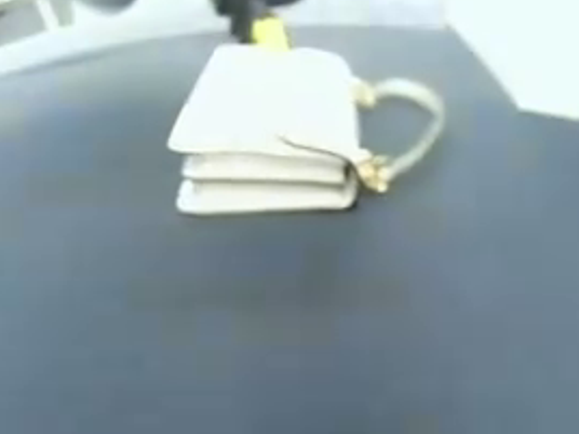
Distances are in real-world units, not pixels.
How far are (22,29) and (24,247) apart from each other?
259.4 cm

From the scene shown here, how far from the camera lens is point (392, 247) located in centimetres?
31.4

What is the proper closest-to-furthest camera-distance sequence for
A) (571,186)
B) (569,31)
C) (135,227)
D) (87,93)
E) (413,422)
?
1. (413,422)
2. (135,227)
3. (571,186)
4. (569,31)
5. (87,93)

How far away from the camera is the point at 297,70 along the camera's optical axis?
1.322 feet

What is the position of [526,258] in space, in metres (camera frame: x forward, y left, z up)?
(0.306, -0.173, -0.023)

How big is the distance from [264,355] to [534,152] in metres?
0.35

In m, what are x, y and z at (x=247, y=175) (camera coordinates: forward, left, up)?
(0.325, 0.030, 0.030)

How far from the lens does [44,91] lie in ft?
1.95

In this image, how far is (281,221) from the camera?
0.34 m

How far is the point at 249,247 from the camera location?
1.042 feet

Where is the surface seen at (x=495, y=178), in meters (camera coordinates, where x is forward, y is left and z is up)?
(0.382, -0.181, 0.042)

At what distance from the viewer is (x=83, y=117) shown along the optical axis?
50.3cm

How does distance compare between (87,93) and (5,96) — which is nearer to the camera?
(87,93)

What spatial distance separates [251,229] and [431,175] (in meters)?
0.16

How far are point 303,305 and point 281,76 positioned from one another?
0.21m

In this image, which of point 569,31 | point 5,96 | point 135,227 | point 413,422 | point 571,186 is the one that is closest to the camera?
point 413,422

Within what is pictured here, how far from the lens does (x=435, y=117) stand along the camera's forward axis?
18.14 inches

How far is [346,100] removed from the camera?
0.37 meters

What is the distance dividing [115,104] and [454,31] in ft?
1.84

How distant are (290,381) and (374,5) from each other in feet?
2.66

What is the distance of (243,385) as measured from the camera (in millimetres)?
236

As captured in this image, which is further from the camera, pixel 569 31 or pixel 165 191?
pixel 569 31

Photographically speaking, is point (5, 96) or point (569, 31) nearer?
point (569, 31)
